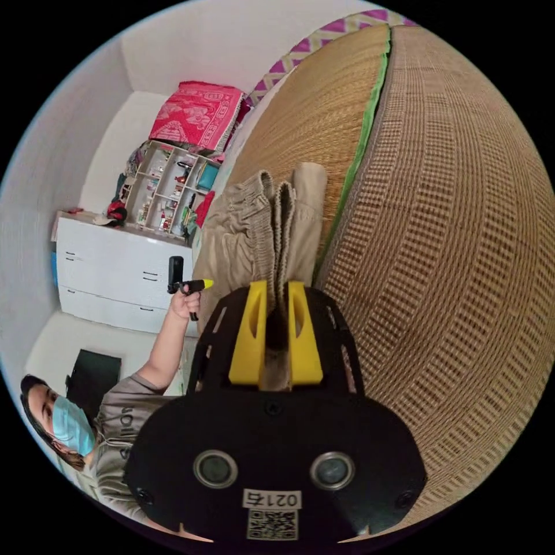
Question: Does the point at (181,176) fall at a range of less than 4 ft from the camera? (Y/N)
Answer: N

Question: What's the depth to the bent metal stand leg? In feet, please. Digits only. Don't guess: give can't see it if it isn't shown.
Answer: can't see it

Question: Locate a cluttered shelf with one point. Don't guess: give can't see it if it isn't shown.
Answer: (167,185)

